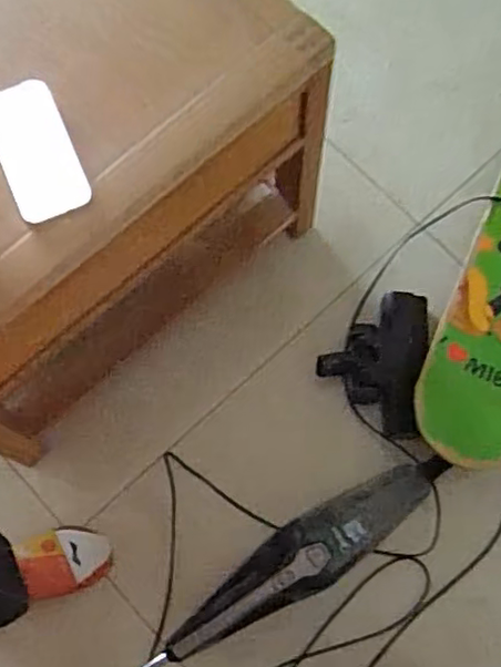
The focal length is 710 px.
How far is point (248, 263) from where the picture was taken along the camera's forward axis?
1.215 m

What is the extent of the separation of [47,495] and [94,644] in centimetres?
26.3

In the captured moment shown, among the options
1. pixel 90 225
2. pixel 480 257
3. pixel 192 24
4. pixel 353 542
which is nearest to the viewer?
pixel 90 225

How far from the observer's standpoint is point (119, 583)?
1075 millimetres

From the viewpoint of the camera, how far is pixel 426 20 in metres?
1.428

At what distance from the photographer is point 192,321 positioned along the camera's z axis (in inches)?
47.81

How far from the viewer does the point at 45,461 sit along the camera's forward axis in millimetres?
1167

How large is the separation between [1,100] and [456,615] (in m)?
1.015

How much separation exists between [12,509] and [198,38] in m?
0.756

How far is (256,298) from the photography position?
1212 millimetres

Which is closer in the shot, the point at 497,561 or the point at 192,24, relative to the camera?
the point at 192,24

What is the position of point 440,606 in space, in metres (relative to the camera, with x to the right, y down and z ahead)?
(0.324, 0.464, 1.162)

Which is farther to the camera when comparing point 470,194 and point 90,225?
point 470,194

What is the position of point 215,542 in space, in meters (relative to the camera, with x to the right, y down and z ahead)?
(-0.056, 0.335, 1.105)

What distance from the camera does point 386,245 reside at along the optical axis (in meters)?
1.209

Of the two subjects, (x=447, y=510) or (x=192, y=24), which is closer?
(x=192, y=24)

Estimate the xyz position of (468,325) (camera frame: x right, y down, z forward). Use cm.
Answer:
(34.9, -1.1, 115.2)

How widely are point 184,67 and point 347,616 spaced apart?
81.2 cm

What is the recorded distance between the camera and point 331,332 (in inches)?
47.11

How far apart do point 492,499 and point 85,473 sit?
65.7cm

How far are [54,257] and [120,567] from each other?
0.529 metres

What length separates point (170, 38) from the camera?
916 millimetres

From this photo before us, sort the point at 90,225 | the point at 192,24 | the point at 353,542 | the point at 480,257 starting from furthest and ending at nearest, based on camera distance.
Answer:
the point at 480,257
the point at 353,542
the point at 192,24
the point at 90,225
